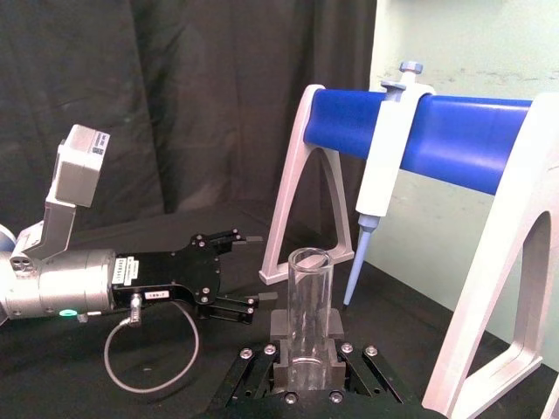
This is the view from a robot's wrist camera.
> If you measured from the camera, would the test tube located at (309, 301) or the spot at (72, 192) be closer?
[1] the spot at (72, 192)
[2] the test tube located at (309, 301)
2
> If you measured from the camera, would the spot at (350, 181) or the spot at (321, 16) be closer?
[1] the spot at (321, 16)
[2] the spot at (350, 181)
1
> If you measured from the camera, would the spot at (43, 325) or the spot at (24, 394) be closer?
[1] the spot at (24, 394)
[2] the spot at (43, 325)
1
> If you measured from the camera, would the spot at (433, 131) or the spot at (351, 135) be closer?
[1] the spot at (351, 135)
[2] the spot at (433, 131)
2
